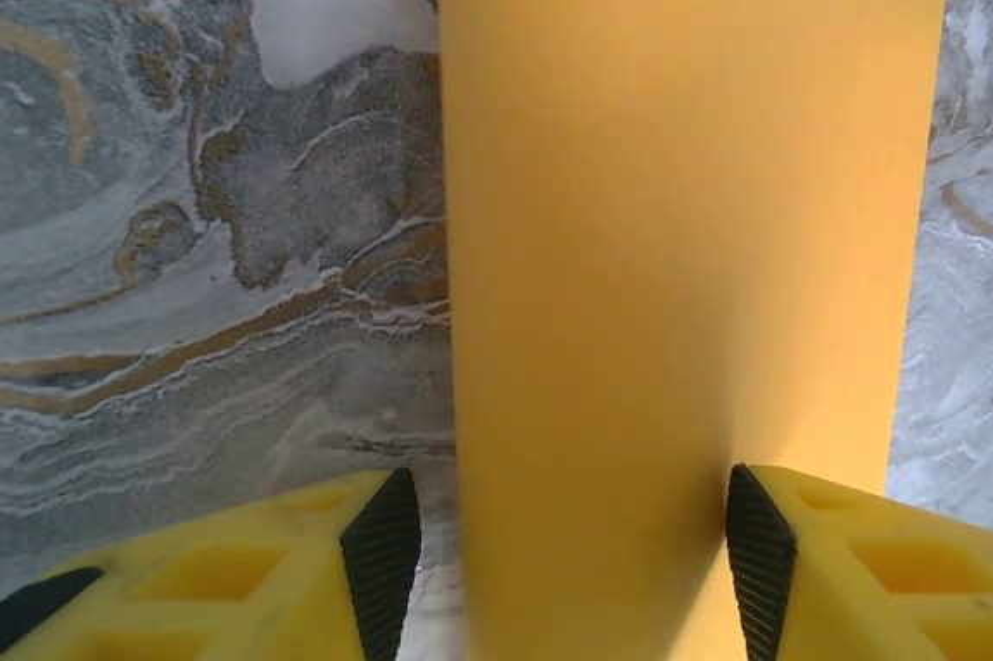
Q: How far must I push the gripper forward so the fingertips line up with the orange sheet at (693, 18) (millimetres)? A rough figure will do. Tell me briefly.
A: Around 19 millimeters to go.
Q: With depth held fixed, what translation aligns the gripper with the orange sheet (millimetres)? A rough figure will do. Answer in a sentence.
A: Shift it 15 millimeters right and 61 millimeters up.
